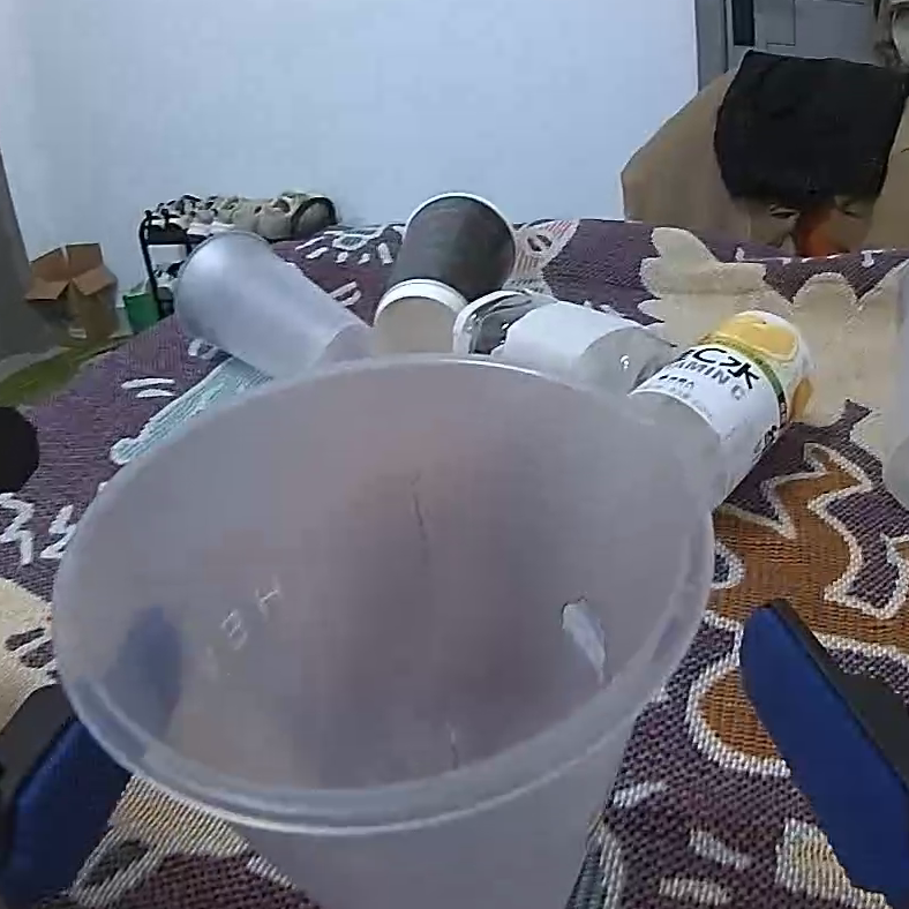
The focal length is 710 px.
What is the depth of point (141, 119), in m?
2.06
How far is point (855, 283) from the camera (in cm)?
45.4
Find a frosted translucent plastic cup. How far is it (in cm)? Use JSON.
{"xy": [242, 298], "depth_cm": 43.7}
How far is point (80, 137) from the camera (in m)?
2.18
